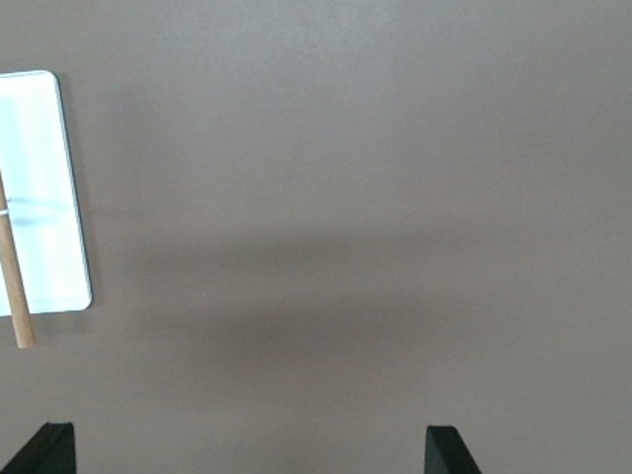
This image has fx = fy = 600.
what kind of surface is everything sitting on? a plain, smooth grey-brown surface
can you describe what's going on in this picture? it's a view of a mostly empty, plain grey-brown surface, with a white rounded-corner board or tray partly in view at the left and a wooden stick lying across it. two dark gripper fingers poke in at the bottom edge. there are some soft shadows across the middle.
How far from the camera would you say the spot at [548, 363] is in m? 0.626 m.
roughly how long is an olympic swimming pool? 50 metres
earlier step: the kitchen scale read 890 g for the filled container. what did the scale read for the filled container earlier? the scale read 890 g for the filled container.
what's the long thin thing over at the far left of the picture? it's a light brown wooden stick or handle with a thin white band around it.
